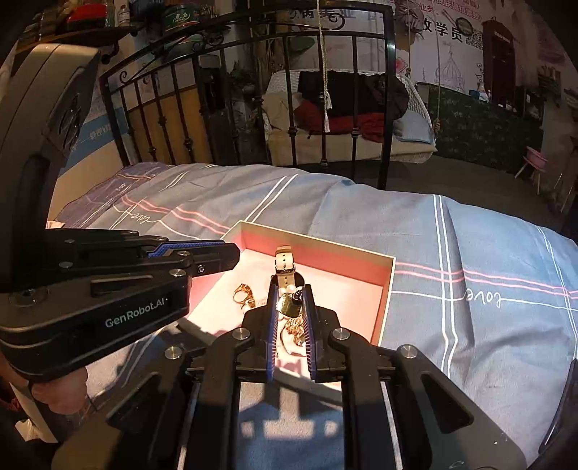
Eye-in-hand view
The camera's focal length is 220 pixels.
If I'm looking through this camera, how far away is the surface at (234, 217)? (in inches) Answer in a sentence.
The surface at (234, 217) is at a depth of 14.5 inches.

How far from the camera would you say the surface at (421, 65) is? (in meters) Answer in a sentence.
The surface at (421, 65) has a depth from the camera of 1.531 meters.

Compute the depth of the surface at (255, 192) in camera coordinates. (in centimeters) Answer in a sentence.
Looking through the camera, the surface at (255, 192) is about 39.8 centimeters away.

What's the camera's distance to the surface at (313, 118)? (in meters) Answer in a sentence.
The z-distance from the camera to the surface at (313, 118) is 1.187 meters.

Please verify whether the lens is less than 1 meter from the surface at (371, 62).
No

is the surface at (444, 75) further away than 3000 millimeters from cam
No

